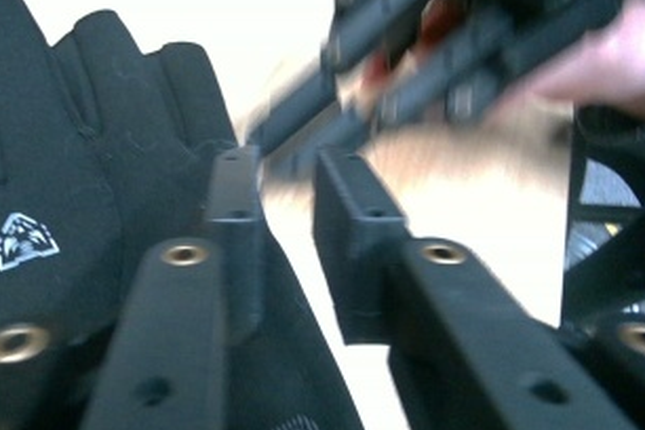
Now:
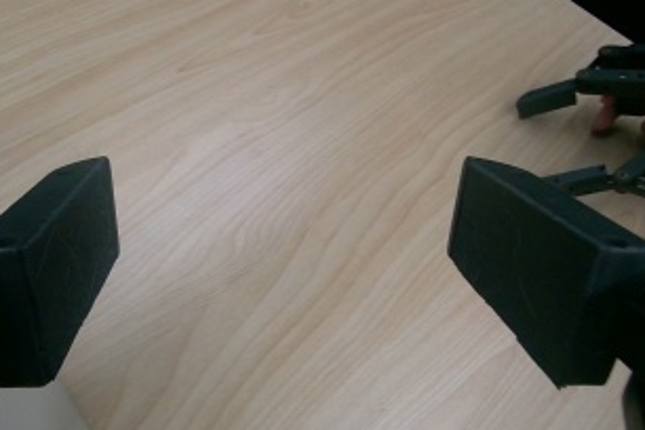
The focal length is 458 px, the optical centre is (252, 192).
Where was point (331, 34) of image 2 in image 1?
out of view
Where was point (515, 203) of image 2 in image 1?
on the gripper
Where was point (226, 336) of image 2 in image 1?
out of view
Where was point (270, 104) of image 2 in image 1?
out of view
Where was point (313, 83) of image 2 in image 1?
out of view
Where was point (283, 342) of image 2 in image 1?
out of view
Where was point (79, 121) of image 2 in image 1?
out of view
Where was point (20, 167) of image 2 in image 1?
out of view
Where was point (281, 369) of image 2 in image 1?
out of view
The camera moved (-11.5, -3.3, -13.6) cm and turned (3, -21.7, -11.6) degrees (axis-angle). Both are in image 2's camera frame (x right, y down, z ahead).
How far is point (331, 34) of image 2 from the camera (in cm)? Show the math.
In image 1: out of view, so can't triangulate
Depth by eye ≈ 40.1 cm
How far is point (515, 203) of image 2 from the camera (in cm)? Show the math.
In image 1: it moves with the camera, so can't triangulate
Depth by eye ≈ 8.4 cm
